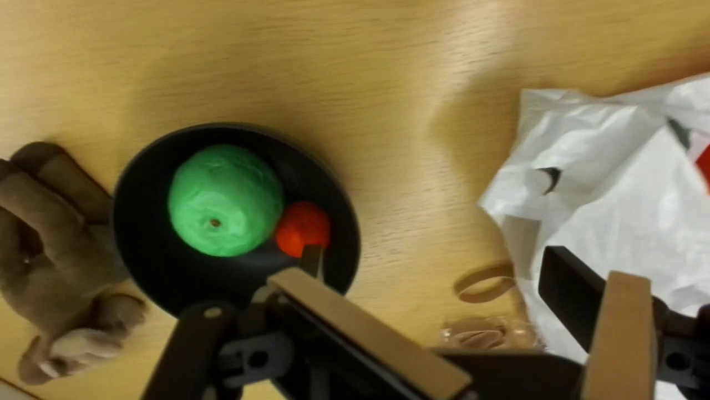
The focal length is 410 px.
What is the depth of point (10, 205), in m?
0.28
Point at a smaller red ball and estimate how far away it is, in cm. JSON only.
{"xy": [304, 224], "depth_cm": 29.7}
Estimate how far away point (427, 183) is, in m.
0.33
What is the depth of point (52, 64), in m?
0.29
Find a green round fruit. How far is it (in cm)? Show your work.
Position in the image: (222, 205)
Opposite edges: (185, 160), (262, 242)
Size in the image = √((262 − 185)² + (242 − 160)²) = 112 px
Physical size ≈ 7.5 cm
Depth = focal length × physical size ÷ size in the image = 410 × 7.5 ÷ 112 = 27.5 cm
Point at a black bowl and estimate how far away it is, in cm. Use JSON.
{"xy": [222, 278], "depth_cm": 34.6}
